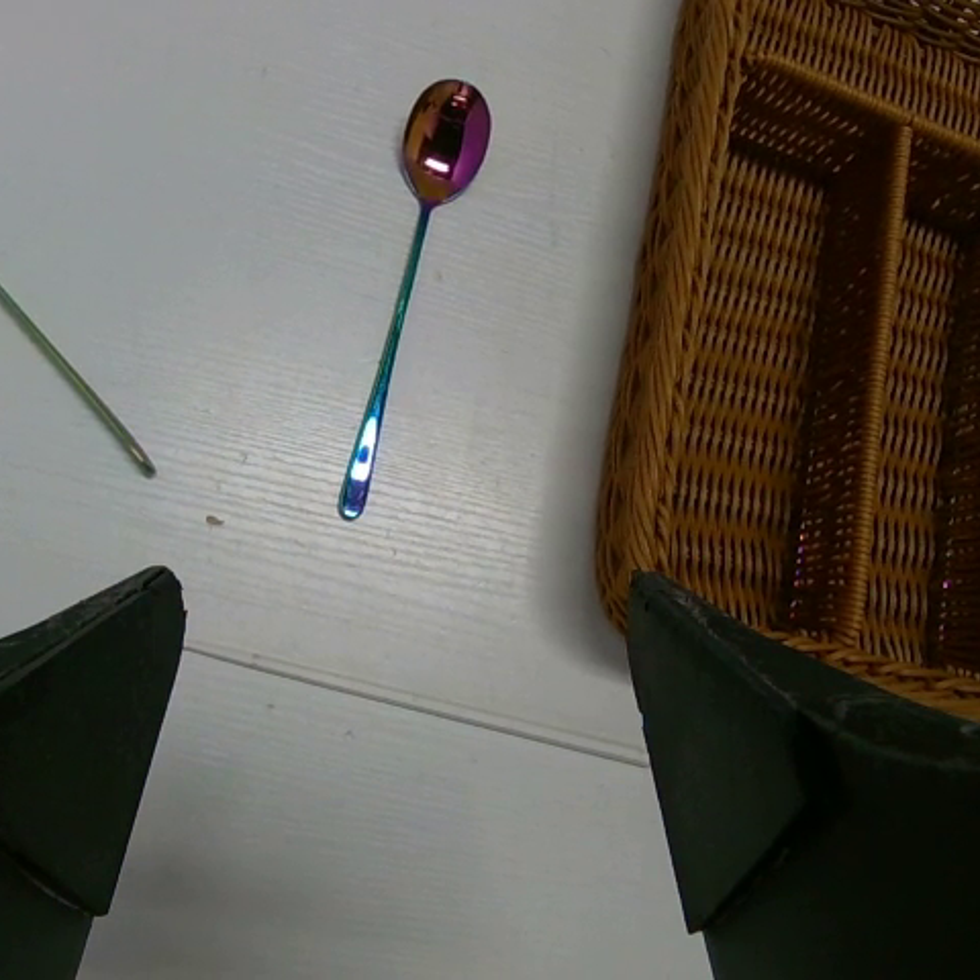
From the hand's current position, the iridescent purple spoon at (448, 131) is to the right.
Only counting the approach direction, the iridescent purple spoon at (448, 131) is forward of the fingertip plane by 28.4 centimeters.
